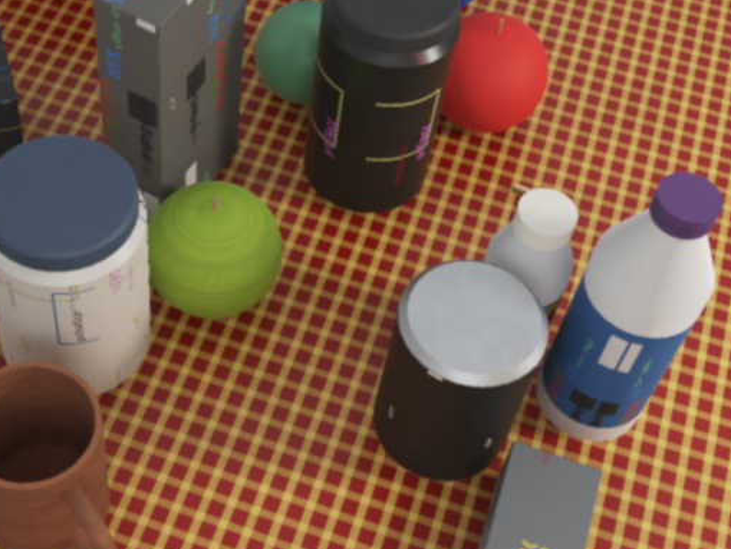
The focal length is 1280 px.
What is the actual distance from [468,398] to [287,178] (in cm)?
24.3

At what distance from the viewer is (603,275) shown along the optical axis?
24.80 inches

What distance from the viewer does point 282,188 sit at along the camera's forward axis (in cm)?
80.3

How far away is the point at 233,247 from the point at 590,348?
0.640 ft

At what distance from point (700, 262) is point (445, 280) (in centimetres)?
12.0

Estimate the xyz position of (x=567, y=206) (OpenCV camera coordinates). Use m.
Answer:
(0.102, -0.034, 0.653)

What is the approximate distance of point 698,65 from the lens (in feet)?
2.984

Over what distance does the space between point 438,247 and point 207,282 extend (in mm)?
166

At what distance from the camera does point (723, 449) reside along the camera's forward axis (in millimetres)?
732

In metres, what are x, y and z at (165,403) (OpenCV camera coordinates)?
(-0.111, 0.072, 0.706)

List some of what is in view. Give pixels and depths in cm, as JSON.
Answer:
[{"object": "jar", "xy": [379, 78], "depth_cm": 69.6}, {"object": "bottle", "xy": [631, 311], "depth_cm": 62.5}]

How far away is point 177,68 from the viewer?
668mm

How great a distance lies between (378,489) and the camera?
691 millimetres

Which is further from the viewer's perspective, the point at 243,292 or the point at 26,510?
the point at 243,292

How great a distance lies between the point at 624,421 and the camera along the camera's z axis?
71.2cm

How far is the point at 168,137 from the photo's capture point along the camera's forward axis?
700mm

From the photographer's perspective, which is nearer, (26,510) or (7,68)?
(26,510)
